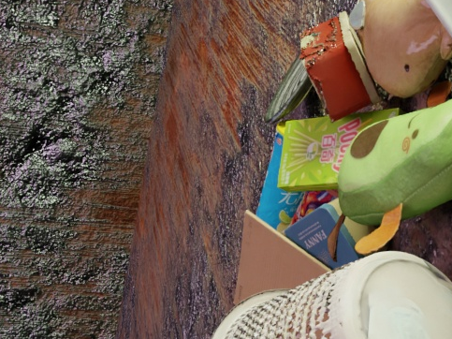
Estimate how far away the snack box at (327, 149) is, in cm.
98.3
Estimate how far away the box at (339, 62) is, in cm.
100.9
